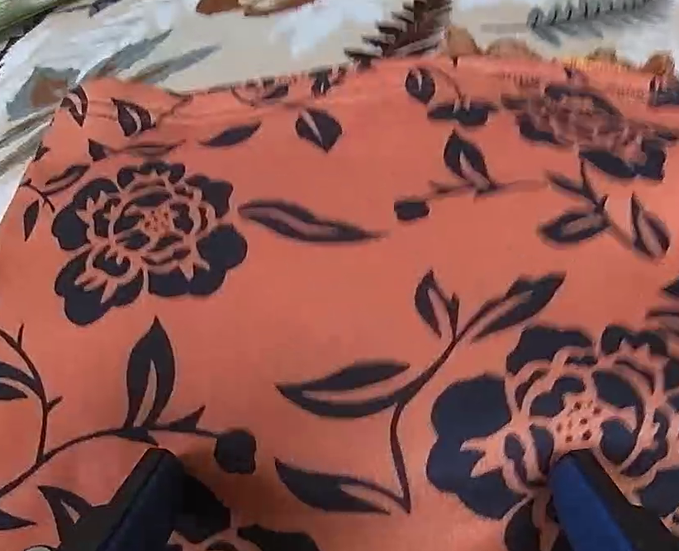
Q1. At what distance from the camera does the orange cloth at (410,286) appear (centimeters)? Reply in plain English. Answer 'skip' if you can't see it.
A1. I'd say 14.0 centimetres.

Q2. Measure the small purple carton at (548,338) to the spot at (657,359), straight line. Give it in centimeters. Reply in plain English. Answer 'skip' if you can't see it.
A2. skip

